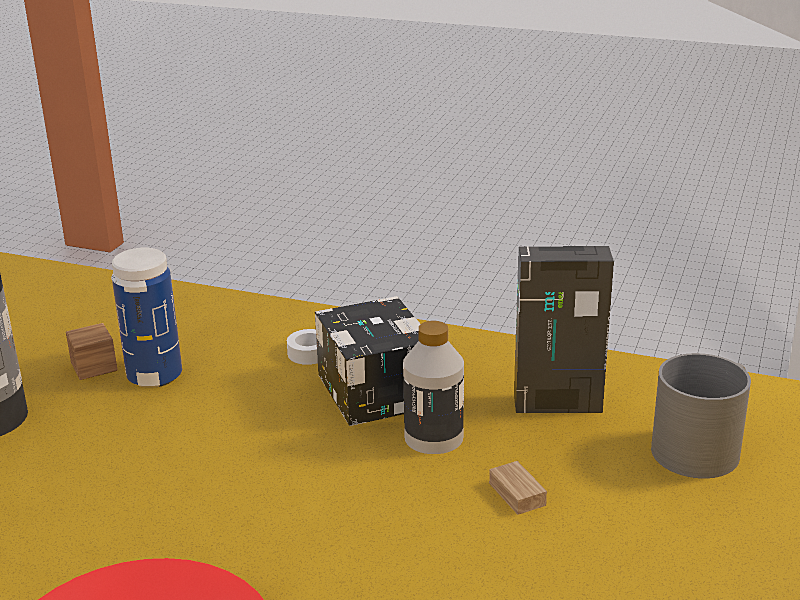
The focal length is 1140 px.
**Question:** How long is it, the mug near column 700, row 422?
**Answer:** Around 126 mm.

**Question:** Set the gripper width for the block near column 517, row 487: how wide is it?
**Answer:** Around 35 mm.

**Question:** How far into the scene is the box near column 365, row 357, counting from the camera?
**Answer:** Around 1192 mm.

